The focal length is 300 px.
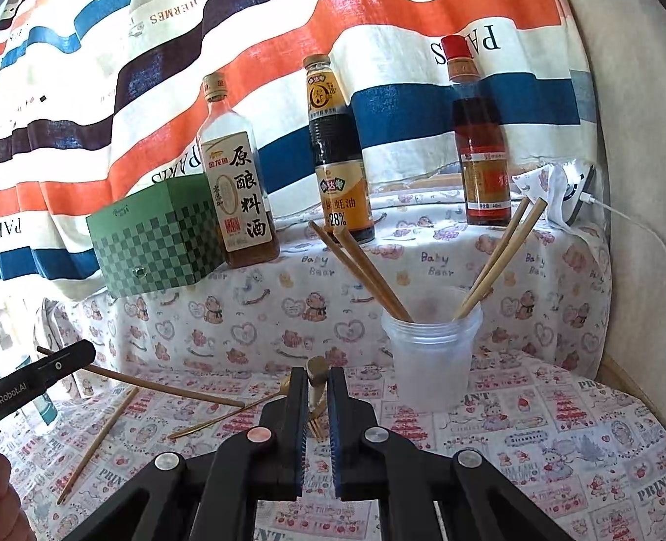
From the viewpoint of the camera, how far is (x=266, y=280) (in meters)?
0.351

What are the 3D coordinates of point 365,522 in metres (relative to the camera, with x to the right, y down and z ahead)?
(0.027, 0.181, 0.162)

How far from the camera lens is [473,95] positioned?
299 mm

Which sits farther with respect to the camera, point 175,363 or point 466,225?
point 175,363

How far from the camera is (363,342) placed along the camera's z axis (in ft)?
1.184

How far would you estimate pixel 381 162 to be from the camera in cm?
30.5

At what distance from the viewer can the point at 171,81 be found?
0.351 m

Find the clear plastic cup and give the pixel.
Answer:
(429, 354)

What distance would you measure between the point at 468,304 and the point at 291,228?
29.2cm

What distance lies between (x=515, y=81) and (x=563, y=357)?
37.1 centimetres

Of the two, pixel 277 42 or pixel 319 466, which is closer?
pixel 319 466

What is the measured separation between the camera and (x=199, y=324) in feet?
1.229

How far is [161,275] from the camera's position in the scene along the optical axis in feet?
1.121

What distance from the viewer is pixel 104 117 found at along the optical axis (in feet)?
1.301

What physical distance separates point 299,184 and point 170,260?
0.195 metres

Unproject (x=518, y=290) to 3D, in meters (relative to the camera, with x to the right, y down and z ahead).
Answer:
(0.226, 0.019, 0.316)

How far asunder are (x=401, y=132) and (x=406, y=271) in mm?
153

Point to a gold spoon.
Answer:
(228, 416)

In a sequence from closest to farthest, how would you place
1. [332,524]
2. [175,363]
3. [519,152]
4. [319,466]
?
[332,524], [319,466], [519,152], [175,363]

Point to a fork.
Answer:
(314, 425)
